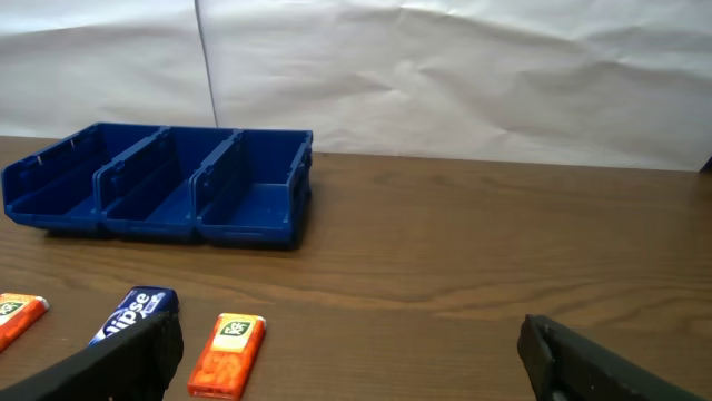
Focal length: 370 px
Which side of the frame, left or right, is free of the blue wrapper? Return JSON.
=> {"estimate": "right"}
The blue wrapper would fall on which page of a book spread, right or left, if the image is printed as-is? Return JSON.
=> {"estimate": "left"}
